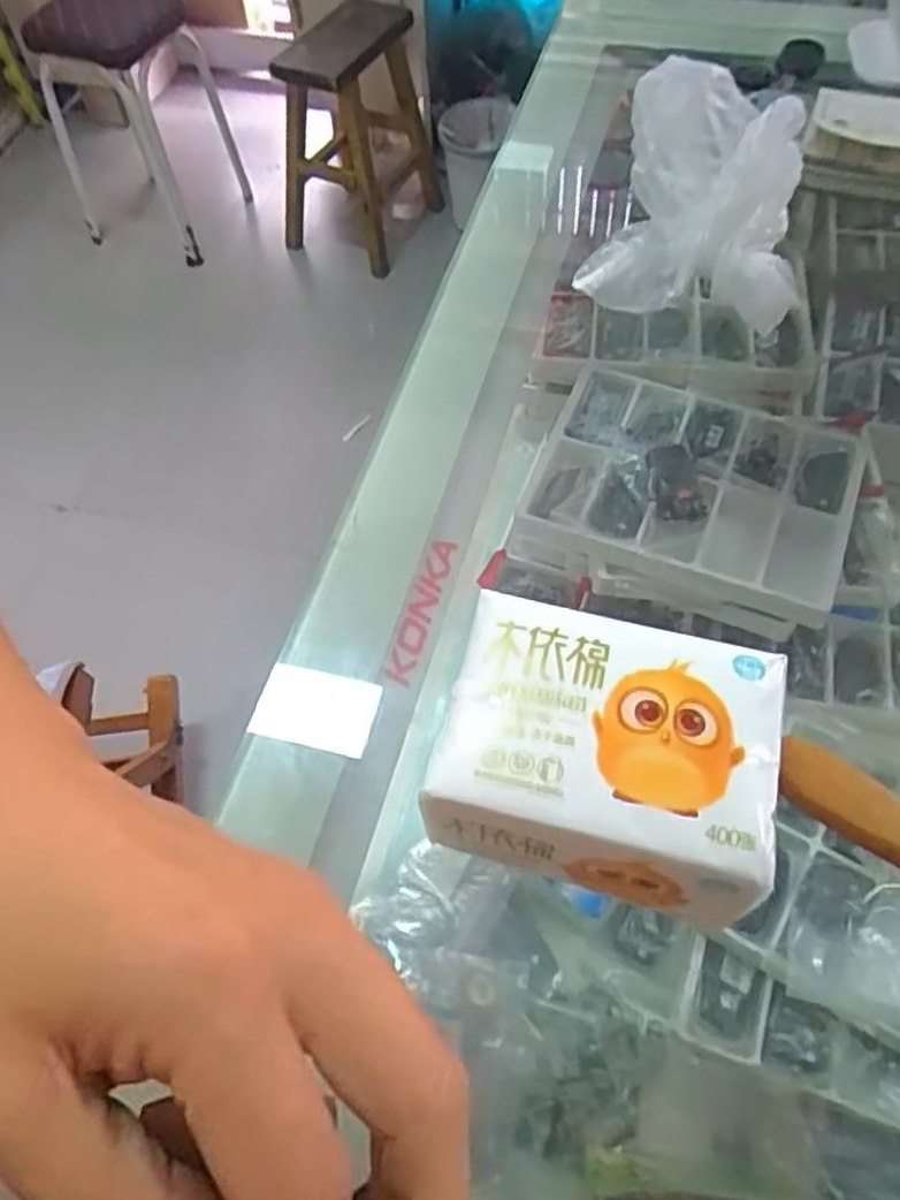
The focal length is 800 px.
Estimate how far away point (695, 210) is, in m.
0.438
